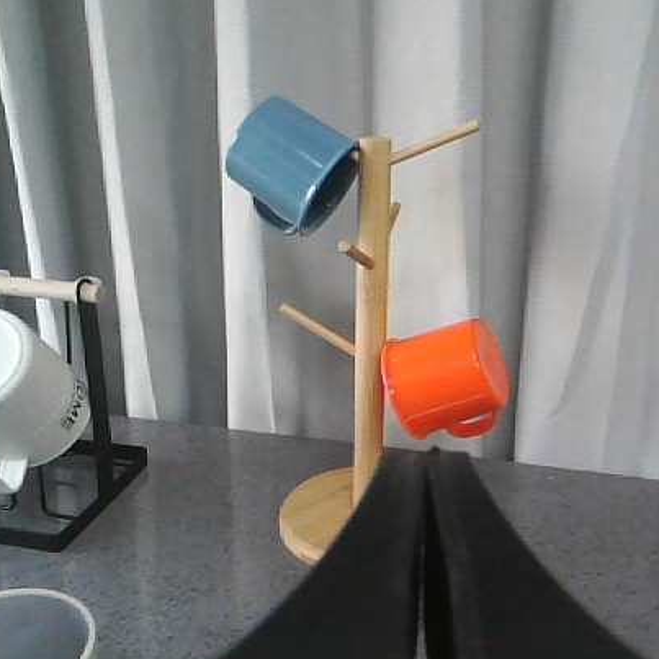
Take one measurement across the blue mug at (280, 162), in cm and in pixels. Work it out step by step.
Actual size ≈ 8.1 cm
Opposite edges: (236, 136), (340, 198)
Size in the image = √((340 - 236)² + (198 - 136)²) = 121 px
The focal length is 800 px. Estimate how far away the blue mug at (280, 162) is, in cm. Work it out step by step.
Distance from the camera = focal length · actual size / size in the image = 800 · 8.1 / 121 = 53.6 cm
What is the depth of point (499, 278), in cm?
68.2
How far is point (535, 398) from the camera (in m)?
0.695
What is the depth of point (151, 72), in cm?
68.3
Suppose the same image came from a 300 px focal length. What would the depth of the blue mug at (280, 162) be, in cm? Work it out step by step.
Distance from the camera = focal length · actual size / size in the image = 300 · 8.1 / 121 = 20.1 cm
